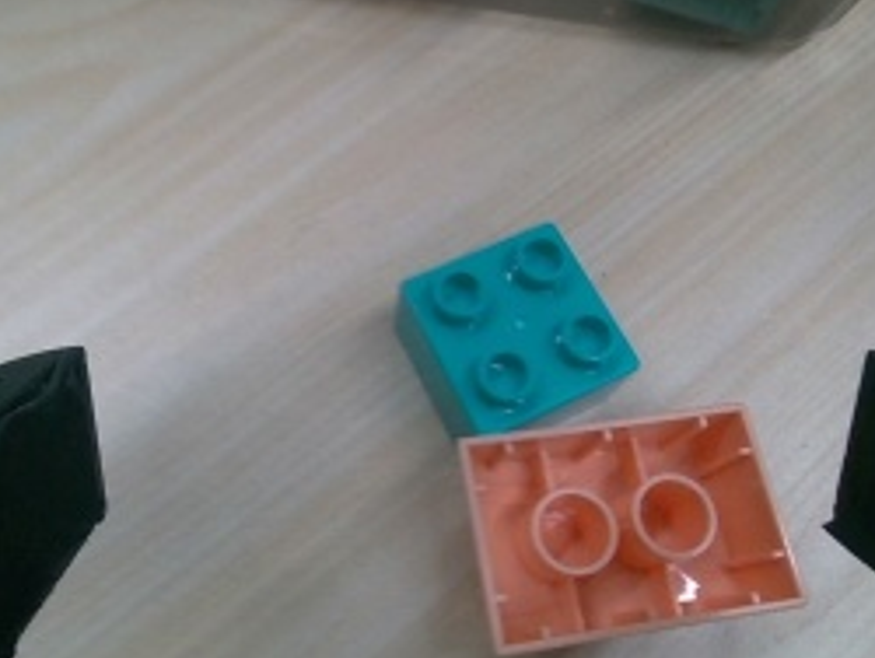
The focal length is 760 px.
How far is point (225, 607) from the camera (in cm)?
13.0
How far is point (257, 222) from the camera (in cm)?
15.8
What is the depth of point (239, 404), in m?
0.143
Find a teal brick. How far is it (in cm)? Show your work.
Pixel: (512, 327)
Edges: (420, 376), (592, 290)
Size in pixels = √((592 - 420)² + (376 - 290)²) = 192 px
Actual size ≈ 3.4 cm
Distance = focal length · actual size / size in pixels = 760 · 3.4 / 192 = 13.5 cm
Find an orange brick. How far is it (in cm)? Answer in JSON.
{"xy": [628, 523], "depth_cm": 11.8}
